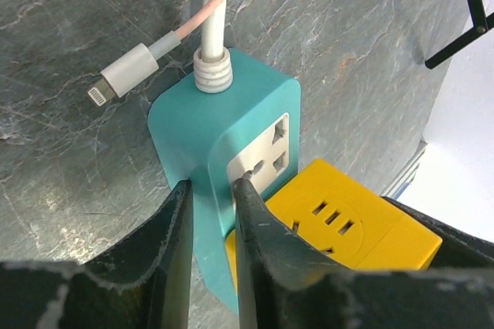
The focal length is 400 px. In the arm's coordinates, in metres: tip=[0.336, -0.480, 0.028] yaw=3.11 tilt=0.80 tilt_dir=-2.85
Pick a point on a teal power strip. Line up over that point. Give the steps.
Teal power strip: pixel (203, 125)
Spot straight below the gripper: (173, 157)
Error right in the picture ≈ -0.003 m
Error up in the picture ≈ 0.030 m
Picture right, in the arm's axes = (cos(yaw), sin(yaw)) = (cos(3.11), sin(3.11)) = (-1.000, 0.032)
Picture up, in the arm's axes = (-sin(yaw), cos(yaw)) = (-0.032, -1.000)
Move = error right · picture right + error up · picture up = -0.003 · (-1.000, 0.032) + 0.030 · (-0.032, -1.000) = (0.002, -0.030) m
Target = tip + move = (0.336, -0.480) + (0.002, -0.030) = (0.338, -0.510) m
Distance to move = √(0.002² + (-0.030)²) = 0.030 m
Lined up before the move (within 0.02 m)? 0.030 ≥ 0.02, so no
